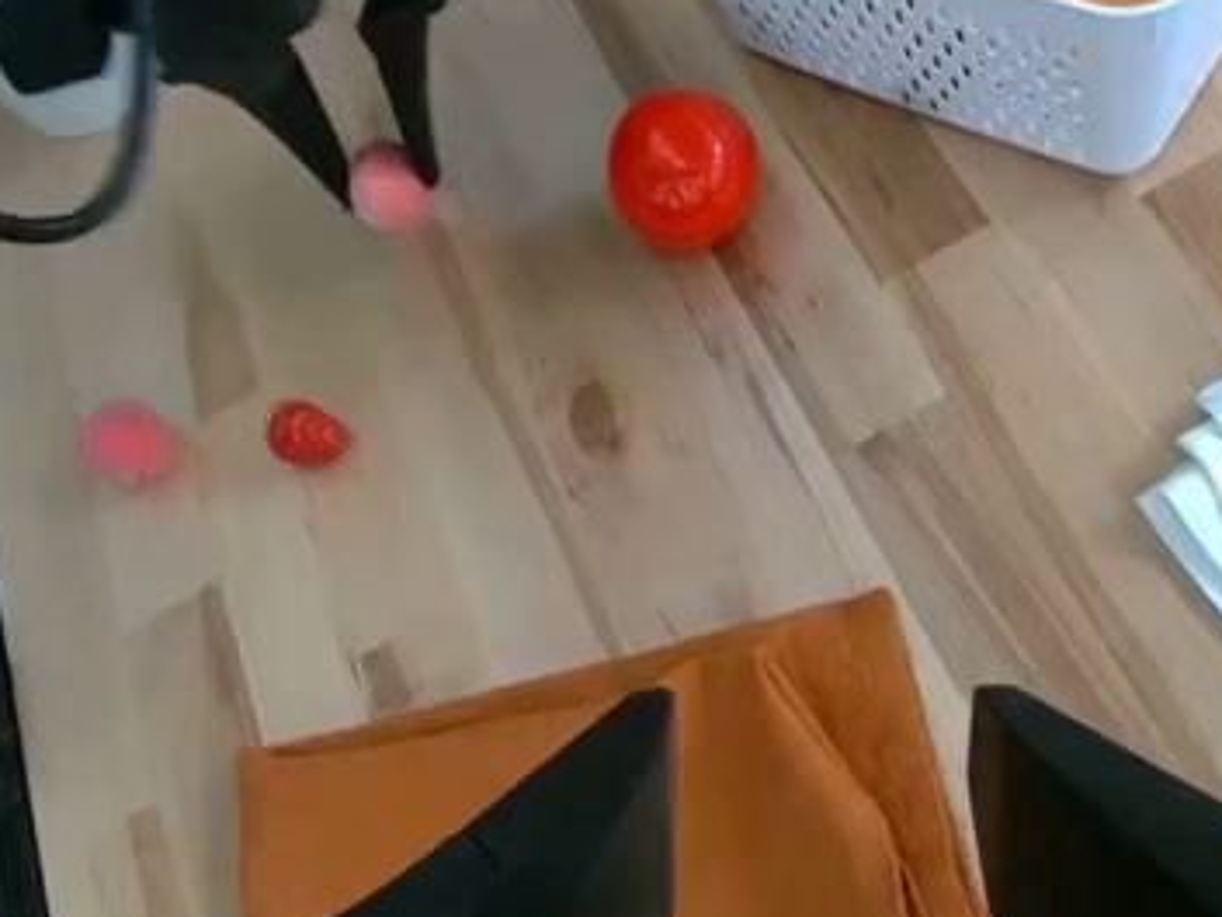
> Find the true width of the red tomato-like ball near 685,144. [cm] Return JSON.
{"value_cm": 5.2}
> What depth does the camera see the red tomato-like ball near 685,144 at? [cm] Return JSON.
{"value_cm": 38.2}
